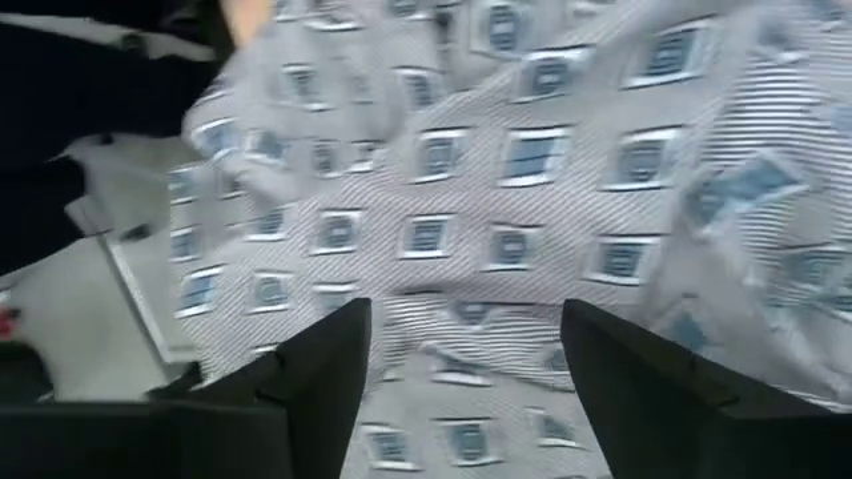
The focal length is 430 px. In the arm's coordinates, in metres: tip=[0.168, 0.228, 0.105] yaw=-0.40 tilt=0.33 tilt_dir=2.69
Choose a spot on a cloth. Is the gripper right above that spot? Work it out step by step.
Cloth: pixel (534, 200)
Where the gripper would land: (488, 275)
Error right in the image ≈ 0.011 m
Error up in the image ≈ 0.024 m
Image right, in the arm's axes = (cos(yaw), sin(yaw)) = (cos(-0.40), sin(-0.40)) = (0.921, -0.389)
Image up, in the arm's axes = (-sin(yaw), cos(yaw)) = (0.389, 0.921)
Move = error right × image right + error up × image up = 0.011 × (0.921, -0.389) + 0.024 × (0.389, 0.921) = (0.019, 0.018) m
New position = tip + move = (0.168, 0.228) + (0.019, 0.018) = (0.187, 0.246) m
Length of the move = √(0.019² + 0.018²) = 0.026 m
Lined up (within 0.02 m)? 0.026 ≥ 0.02, so no
